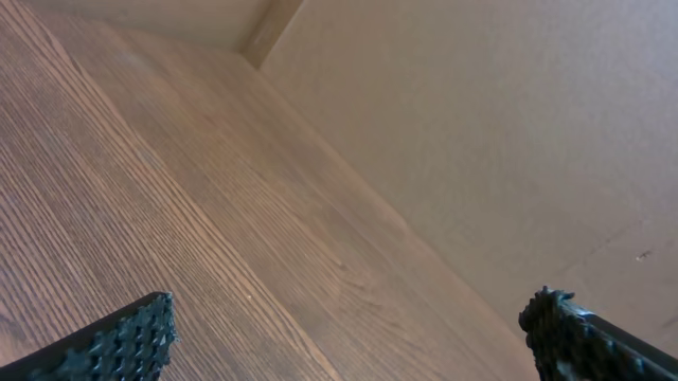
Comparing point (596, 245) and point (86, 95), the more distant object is point (596, 245).
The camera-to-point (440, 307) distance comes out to 49.0 centimetres.
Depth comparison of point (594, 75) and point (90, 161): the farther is point (594, 75).
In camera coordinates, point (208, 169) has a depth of 38.8 centimetres.
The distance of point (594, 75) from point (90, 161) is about 63.7 centimetres.
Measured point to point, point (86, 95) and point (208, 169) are 13.9 centimetres apart.
